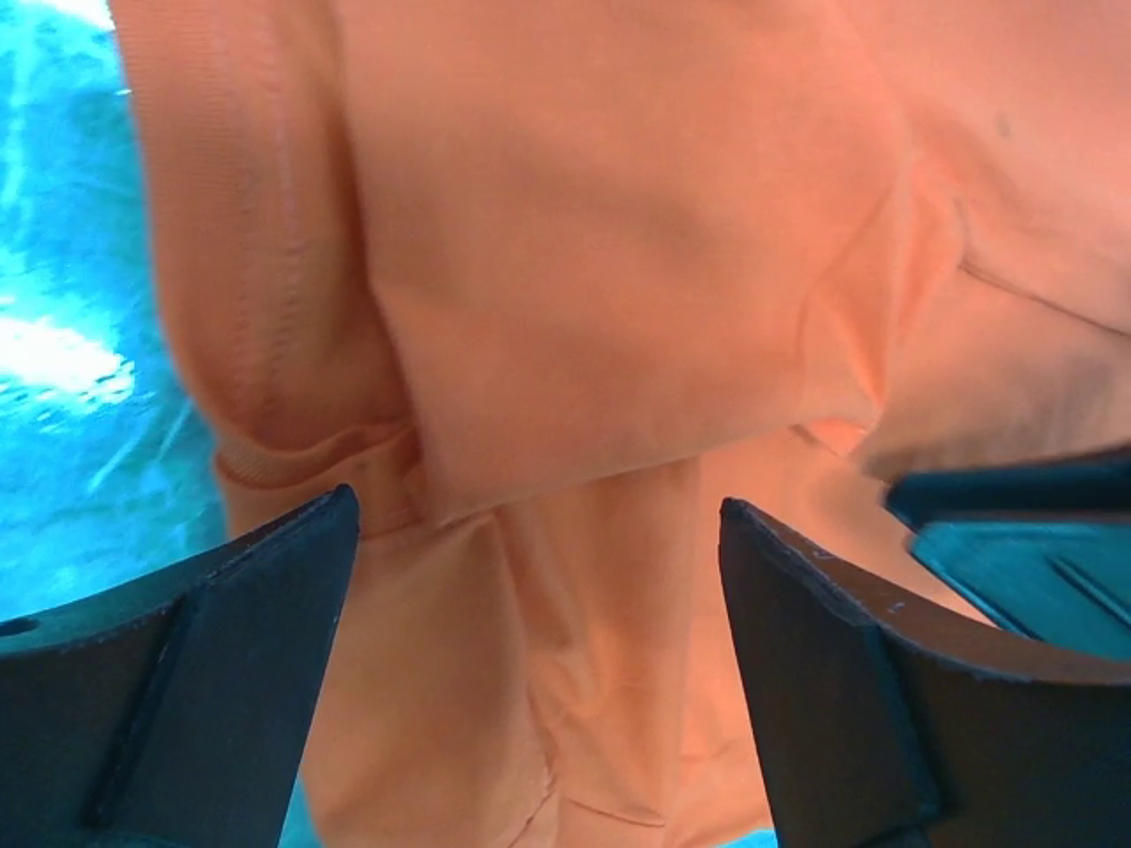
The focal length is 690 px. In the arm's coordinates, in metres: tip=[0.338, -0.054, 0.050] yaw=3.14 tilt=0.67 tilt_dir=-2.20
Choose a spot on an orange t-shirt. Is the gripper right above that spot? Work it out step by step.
Orange t-shirt: at (555, 274)
Going straight down, the gripper lands at: (517, 490)
Gap right in the picture ≈ 0.014 m
Gap up in the picture ≈ 0.047 m
Picture right, in the arm's axes = (cos(yaw), sin(yaw)) = (cos(3.14), sin(3.14)) = (-1.000, 0.002)
Picture up, in the arm's axes = (-sin(yaw), cos(yaw)) = (-0.002, -1.000)
Move = gap right × picture right + gap up × picture up = 0.014 × (-1.000, 0.002) + 0.047 × (-0.002, -1.000) = (-0.014, -0.047) m
Target = tip + move = (0.338, -0.054) + (-0.014, -0.047) = (0.324, -0.101) m
Distance to move = √((-0.014)² + (-0.047)²) = 0.049 m
Lined up (within 0.02 m)? 0.049 ≥ 0.02, so no
